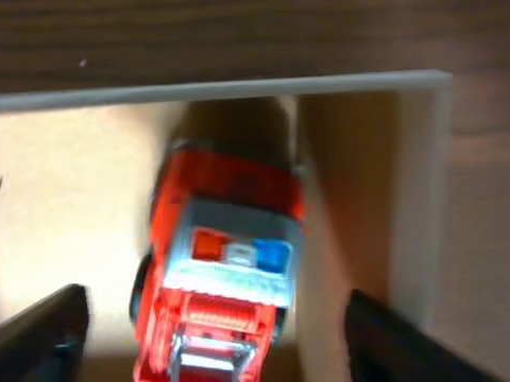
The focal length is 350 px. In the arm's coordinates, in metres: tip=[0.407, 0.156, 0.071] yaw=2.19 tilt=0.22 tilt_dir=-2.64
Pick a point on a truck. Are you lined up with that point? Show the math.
Truck: at (231, 249)
Where the gripper would land: (210, 298)
Error right in the image ≈ 0.006 m
Error up in the image ≈ 0.015 m
Image right, in the arm's axes = (cos(yaw), sin(yaw)) = (cos(2.19), sin(2.19)) = (-0.580, 0.814)
Image up, in the arm's axes = (-sin(yaw), cos(yaw)) = (-0.814, -0.580)
Move = error right × image right + error up × image up = 0.006 × (-0.580, 0.814) + 0.015 × (-0.814, -0.580) = (-0.016, -0.004) m
Target = tip + move = (0.407, 0.156) + (-0.016, -0.004) = (0.391, 0.152) m
Distance to move = √((-0.016)² + (-0.004)²) = 0.016 m
Lined up (within 0.02 m)? 0.016 < 0.02, so yes
